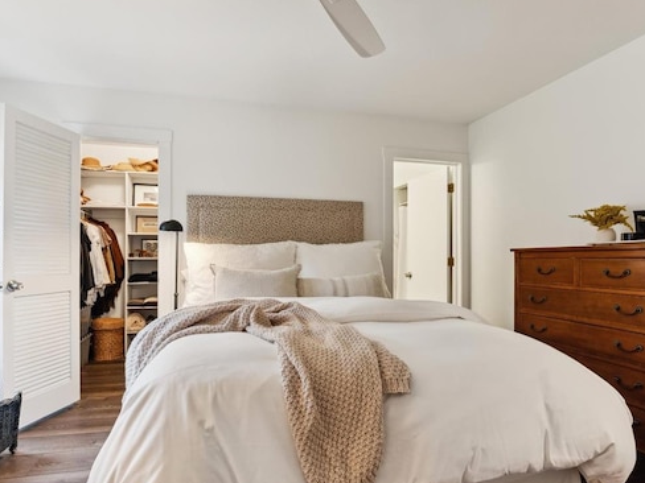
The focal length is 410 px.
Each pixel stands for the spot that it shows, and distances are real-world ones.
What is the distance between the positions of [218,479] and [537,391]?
1085 millimetres

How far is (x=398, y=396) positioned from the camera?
4.24ft

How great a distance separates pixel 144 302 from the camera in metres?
4.17

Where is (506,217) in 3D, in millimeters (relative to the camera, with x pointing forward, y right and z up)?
(3682, 1589, 206)

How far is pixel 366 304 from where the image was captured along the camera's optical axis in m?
2.02

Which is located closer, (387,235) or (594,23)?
(594,23)

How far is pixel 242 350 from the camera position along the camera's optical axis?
1.33 metres

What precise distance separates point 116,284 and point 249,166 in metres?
1.96

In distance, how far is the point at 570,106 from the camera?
310 centimetres

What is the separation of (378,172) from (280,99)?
3.67 ft

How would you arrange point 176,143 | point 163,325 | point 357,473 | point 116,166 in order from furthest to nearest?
point 116,166
point 176,143
point 163,325
point 357,473

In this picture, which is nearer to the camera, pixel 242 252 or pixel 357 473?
pixel 357 473

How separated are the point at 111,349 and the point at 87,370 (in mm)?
341

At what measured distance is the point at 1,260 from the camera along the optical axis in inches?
92.2

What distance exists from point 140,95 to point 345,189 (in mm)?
1912

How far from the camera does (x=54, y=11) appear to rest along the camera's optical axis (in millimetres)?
2151

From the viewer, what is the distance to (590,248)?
2.32 meters

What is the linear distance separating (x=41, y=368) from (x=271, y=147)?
2.44 m

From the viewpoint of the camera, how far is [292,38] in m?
2.51

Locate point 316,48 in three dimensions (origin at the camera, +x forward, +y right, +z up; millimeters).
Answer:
(2635, -45, 1225)

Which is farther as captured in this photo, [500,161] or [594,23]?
[500,161]

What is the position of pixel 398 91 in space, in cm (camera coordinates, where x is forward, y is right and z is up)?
(336, 60, 119)

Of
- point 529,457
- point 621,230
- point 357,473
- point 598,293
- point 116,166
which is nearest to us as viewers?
point 357,473
